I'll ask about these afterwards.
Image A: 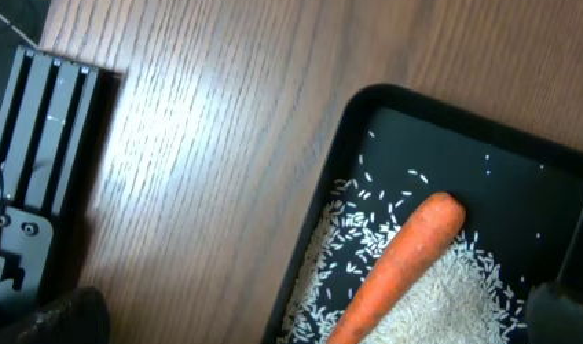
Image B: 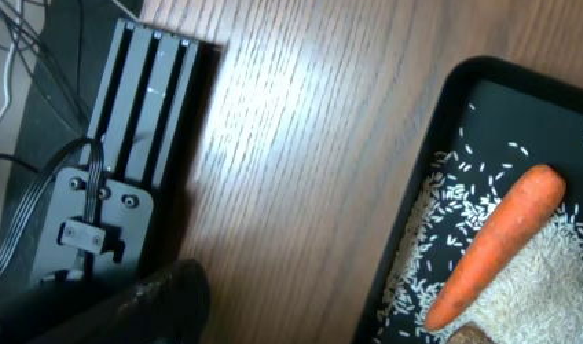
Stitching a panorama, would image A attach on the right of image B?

yes

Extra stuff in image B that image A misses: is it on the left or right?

left

